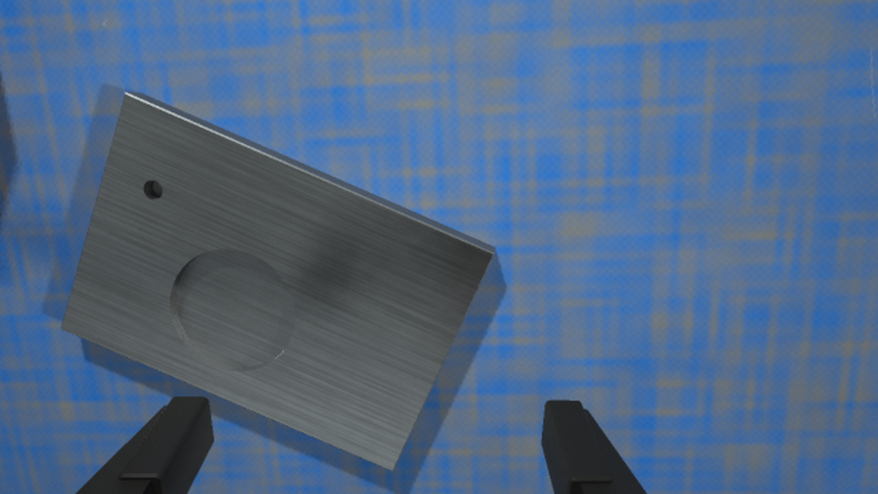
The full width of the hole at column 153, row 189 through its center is 0.6cm.
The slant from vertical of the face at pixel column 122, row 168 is 90°.
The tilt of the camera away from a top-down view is 14°.
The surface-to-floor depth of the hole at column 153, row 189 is 0.5cm.
